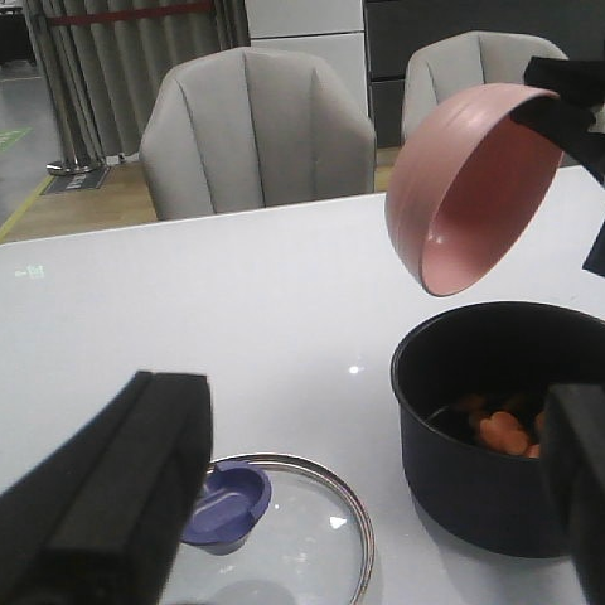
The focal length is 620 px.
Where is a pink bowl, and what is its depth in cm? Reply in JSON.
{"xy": [466, 189], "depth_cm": 41.2}
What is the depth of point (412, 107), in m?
1.324
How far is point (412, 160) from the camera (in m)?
0.334
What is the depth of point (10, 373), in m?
0.584
